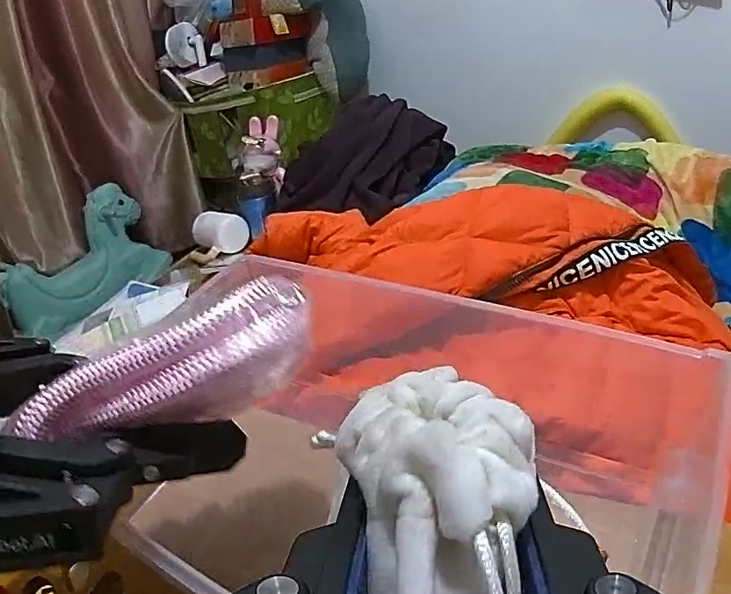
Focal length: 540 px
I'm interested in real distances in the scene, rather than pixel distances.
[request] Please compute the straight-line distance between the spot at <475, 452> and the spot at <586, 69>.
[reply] 66.2 in.
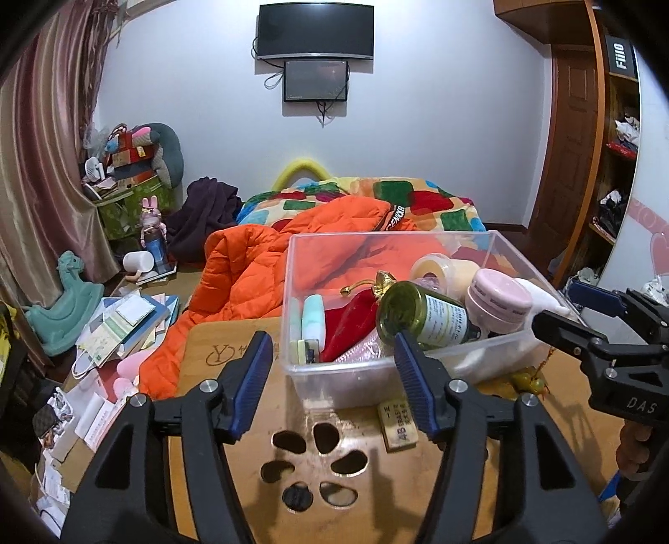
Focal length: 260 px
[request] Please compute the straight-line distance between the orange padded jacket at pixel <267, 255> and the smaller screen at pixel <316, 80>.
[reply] 56.2 in.
